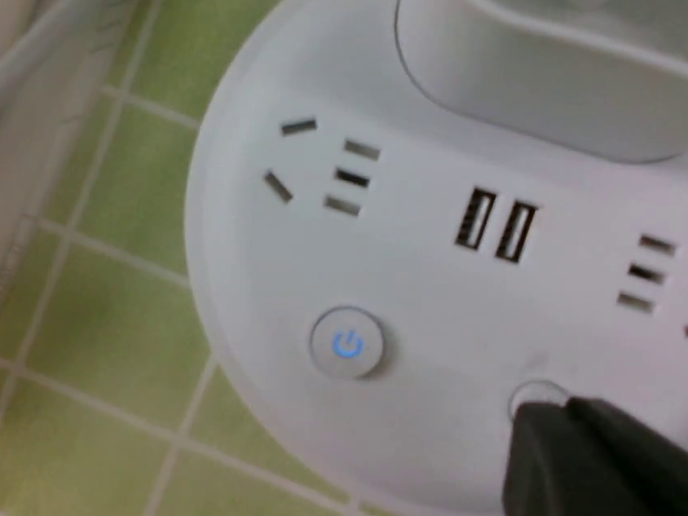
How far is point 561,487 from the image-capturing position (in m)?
0.091

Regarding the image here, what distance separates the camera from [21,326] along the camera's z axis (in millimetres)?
184

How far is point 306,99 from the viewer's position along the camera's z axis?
0.152m

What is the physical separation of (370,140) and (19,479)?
0.125m

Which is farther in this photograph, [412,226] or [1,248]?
[1,248]

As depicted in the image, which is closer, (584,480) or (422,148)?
(584,480)

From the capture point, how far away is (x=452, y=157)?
152mm

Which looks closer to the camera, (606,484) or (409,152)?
(606,484)

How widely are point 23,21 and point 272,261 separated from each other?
0.077 meters

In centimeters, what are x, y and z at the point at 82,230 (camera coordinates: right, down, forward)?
(-6.6, -0.7, 18.3)

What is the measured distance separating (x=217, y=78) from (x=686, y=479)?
136mm

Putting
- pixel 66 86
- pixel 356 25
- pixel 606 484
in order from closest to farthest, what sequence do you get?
pixel 606 484, pixel 356 25, pixel 66 86

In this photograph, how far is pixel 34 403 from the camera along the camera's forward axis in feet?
0.606

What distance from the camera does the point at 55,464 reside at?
18.5 centimetres

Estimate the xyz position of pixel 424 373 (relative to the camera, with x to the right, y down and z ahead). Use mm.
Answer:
(16, 24, 153)

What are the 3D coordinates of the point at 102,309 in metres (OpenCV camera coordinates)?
(-0.061, 0.013, 0.184)

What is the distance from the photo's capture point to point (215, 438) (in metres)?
0.184

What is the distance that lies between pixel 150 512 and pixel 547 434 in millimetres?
121

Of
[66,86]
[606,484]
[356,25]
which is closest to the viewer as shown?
[606,484]

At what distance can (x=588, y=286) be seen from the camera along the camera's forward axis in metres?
0.153

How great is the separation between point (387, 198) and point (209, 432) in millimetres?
77

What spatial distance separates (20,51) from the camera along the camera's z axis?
14.7cm

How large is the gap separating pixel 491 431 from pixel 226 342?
2.29 inches
